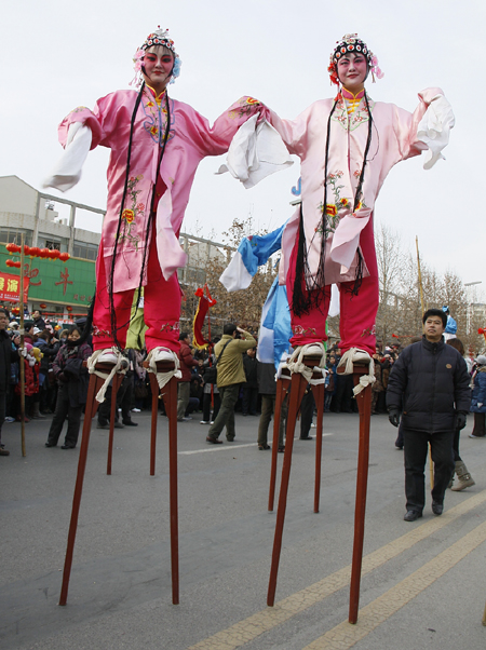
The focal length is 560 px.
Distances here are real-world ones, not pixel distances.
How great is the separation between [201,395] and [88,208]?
23464 millimetres

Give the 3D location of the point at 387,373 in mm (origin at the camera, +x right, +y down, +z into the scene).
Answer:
(3763, 1254, 14523)

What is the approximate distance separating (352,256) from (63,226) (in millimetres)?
34289

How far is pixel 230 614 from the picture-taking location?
9.04ft

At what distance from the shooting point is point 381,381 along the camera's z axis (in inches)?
568

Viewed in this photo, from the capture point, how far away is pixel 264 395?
8.82 m

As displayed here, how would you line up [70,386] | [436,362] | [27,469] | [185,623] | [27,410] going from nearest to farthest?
[185,623]
[436,362]
[27,469]
[70,386]
[27,410]

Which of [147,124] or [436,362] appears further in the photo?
[436,362]

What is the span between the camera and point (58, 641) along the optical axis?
2.43 meters

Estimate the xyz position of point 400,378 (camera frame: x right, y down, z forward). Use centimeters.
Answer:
(151, 51, 535)

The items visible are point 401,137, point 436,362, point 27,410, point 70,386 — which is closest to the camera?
point 401,137

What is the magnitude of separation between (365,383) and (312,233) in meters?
0.90

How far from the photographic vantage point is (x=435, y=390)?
16.9ft

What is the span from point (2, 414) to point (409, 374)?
4.82 m

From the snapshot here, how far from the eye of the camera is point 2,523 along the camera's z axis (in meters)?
4.26

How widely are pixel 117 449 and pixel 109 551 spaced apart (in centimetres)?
405

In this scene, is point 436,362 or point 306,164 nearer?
point 306,164

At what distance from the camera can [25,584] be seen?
10.1 feet

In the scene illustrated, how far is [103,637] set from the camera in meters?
2.47

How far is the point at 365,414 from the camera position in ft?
9.50

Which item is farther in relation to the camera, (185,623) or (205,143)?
(205,143)

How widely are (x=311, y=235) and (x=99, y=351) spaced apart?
136 cm

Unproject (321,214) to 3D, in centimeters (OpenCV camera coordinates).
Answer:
(44, -63, 315)
